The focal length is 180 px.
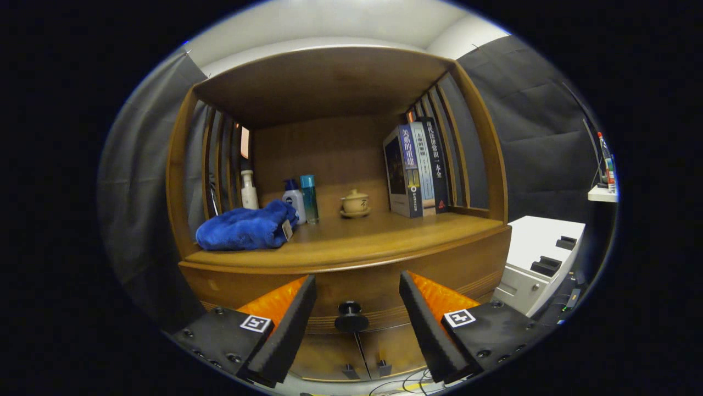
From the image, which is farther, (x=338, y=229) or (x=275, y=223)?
(x=338, y=229)

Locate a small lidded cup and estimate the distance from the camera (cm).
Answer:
[355, 203], 49.5 cm

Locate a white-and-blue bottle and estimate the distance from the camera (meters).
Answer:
(294,199), 0.486 meters

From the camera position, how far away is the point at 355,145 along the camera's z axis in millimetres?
579

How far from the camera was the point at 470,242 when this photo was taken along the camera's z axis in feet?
0.724

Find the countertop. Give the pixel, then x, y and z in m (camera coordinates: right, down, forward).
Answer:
[374,237], at (0.030, 0.061, 0.295)

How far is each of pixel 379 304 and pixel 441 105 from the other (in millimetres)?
520

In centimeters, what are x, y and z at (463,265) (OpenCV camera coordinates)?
(16.3, 10.6, 22.4)

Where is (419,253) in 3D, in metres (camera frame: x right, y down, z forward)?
(0.083, 0.071, 0.216)

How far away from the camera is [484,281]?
0.234 m

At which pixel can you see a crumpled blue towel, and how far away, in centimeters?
[244, 227], 24.6 centimeters

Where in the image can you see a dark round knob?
(352,318)

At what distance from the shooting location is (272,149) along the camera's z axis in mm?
551

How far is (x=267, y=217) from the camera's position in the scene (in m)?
0.284

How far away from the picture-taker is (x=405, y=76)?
0.318 meters

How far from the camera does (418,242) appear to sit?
0.239 m

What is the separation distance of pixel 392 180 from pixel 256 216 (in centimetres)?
38.6

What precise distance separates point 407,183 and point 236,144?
0.500 m

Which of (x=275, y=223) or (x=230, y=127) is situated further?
(x=230, y=127)

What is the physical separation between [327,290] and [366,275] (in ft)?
0.179

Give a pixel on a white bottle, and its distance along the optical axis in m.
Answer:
(249,189), 0.447 m

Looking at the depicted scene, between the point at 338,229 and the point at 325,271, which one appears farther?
the point at 338,229

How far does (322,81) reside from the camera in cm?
32.3
